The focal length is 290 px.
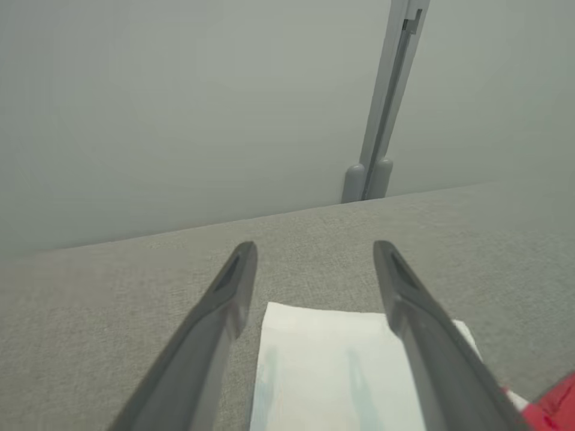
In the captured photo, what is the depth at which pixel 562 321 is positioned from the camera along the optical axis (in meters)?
0.184

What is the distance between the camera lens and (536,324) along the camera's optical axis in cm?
18.2

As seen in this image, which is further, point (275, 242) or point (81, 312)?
point (275, 242)

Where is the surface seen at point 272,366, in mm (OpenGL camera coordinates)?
(-8, -86, -163)

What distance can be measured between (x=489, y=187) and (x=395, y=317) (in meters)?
0.337

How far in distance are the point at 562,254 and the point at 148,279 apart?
0.358 m

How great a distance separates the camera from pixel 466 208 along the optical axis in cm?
29.3

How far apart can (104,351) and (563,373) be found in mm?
282

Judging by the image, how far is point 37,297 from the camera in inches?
8.14

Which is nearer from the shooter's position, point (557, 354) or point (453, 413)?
point (453, 413)

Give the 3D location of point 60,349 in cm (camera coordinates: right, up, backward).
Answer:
(-13.2, -7.9, -17.7)

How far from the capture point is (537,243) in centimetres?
24.9

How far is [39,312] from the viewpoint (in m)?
0.198

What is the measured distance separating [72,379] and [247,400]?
97mm

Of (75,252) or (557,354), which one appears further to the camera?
(75,252)

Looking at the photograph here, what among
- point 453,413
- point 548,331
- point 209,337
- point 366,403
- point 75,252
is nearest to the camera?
point 453,413

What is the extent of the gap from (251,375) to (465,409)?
135mm

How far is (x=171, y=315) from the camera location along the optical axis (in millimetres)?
194

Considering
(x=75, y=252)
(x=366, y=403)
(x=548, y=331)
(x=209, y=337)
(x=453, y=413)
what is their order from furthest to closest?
(x=75, y=252), (x=548, y=331), (x=366, y=403), (x=209, y=337), (x=453, y=413)

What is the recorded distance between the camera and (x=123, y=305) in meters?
0.201

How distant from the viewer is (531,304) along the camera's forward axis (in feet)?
0.639

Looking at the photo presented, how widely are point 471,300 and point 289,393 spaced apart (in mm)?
145

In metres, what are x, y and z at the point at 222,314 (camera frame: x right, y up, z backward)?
(-0.017, -0.026, -0.077)
